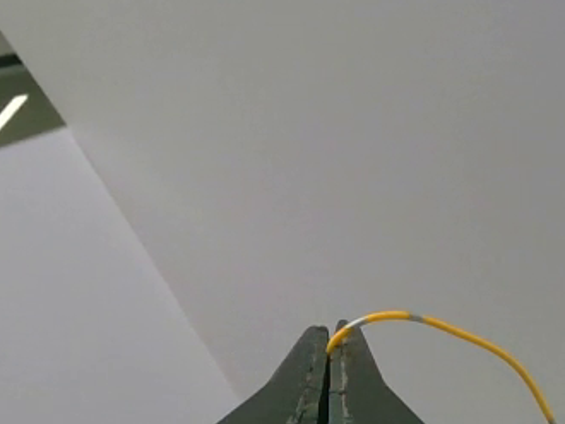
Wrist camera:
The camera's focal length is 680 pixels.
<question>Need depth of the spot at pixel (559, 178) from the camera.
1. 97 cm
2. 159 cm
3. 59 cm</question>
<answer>3</answer>
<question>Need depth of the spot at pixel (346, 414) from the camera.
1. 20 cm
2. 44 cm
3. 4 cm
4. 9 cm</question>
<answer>4</answer>
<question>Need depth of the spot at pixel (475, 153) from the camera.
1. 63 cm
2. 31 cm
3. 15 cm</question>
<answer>1</answer>
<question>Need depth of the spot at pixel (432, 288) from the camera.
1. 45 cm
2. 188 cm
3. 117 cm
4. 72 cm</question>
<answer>4</answer>
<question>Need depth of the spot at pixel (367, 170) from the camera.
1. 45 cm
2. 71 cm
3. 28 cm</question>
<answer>2</answer>
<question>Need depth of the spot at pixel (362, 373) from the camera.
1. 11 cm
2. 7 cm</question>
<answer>1</answer>
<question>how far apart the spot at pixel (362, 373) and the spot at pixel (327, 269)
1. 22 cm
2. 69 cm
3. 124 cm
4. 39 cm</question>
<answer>2</answer>
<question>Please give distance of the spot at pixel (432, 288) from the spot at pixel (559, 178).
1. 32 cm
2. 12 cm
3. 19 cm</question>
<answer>3</answer>
